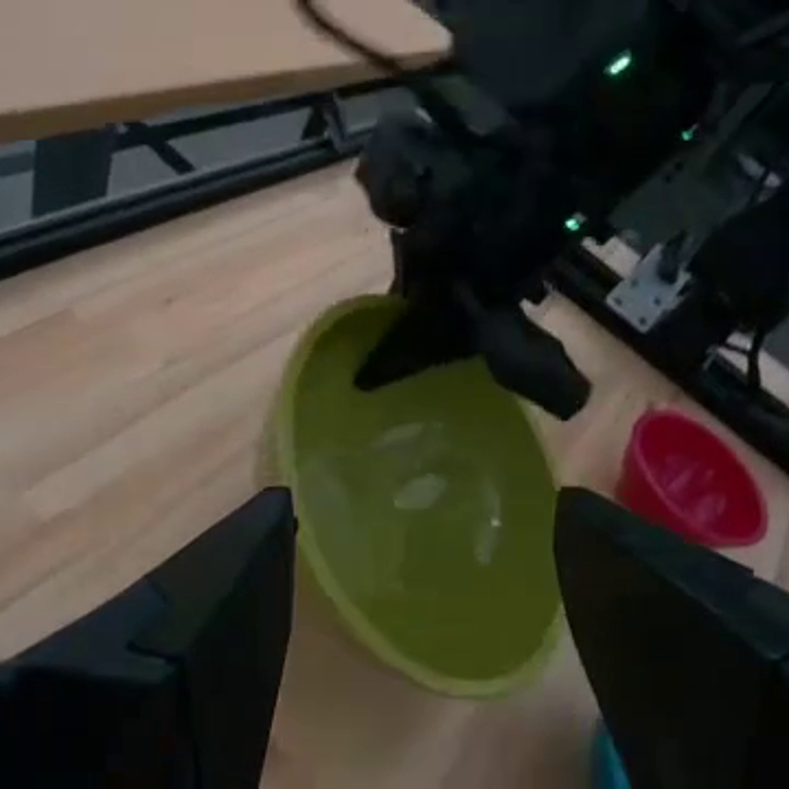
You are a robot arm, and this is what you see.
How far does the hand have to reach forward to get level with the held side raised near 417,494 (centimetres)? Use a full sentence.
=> The forward distance from the fingertips along the gripper's pointing direction to the held side raised near 417,494 is 27.3 centimetres.
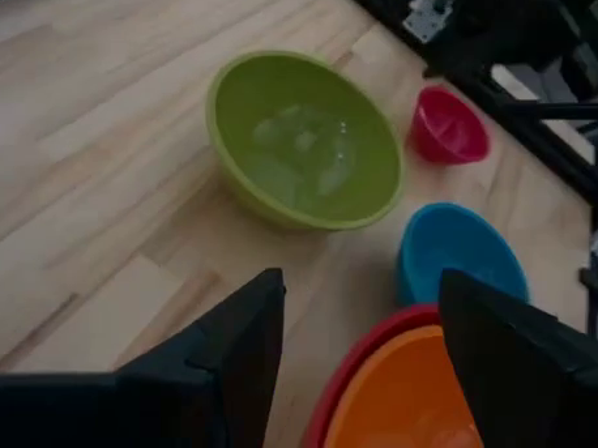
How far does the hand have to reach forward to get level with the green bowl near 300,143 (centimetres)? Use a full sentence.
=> The forward distance from the fingertips along the gripper's pointing direction to the green bowl near 300,143 is 35.1 centimetres.
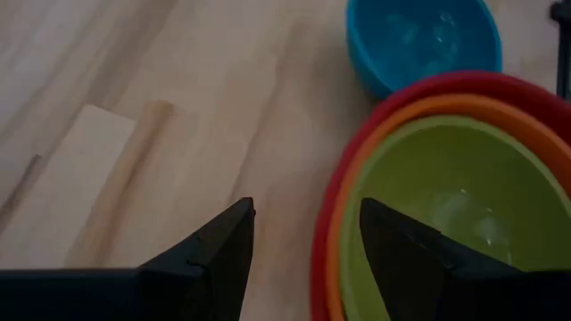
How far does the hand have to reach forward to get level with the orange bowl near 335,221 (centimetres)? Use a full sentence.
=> The forward distance from the fingertips along the gripper's pointing direction to the orange bowl near 335,221 is 5.0 centimetres.
